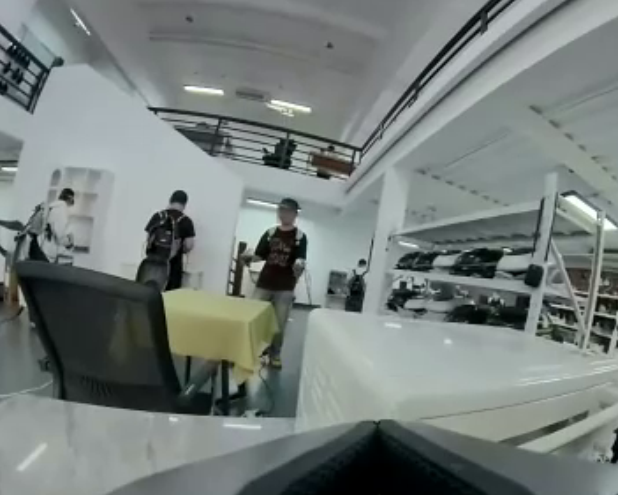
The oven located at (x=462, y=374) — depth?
Approximately 153 mm.

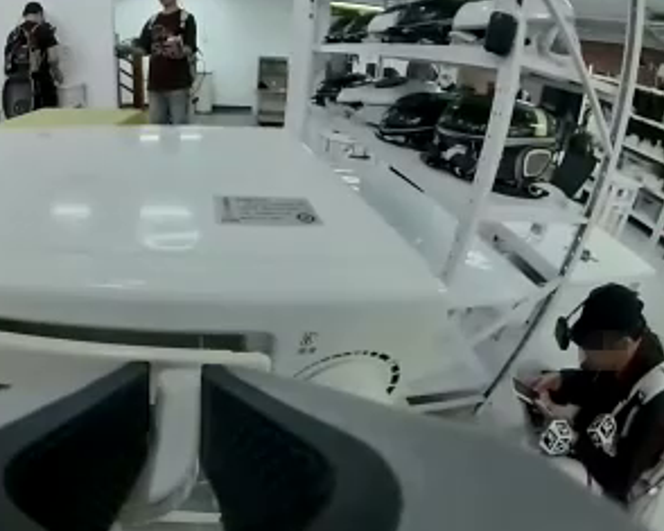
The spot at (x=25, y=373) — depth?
Approximately 85 mm.

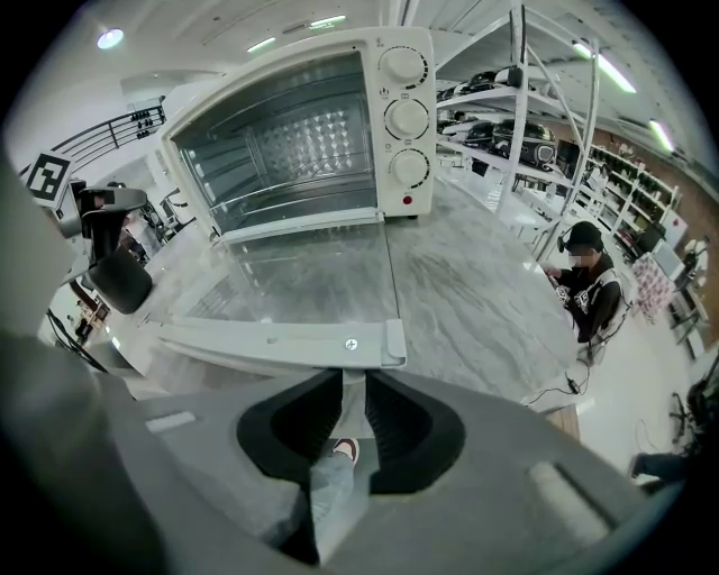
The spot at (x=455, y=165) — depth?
Approximately 2028 mm.

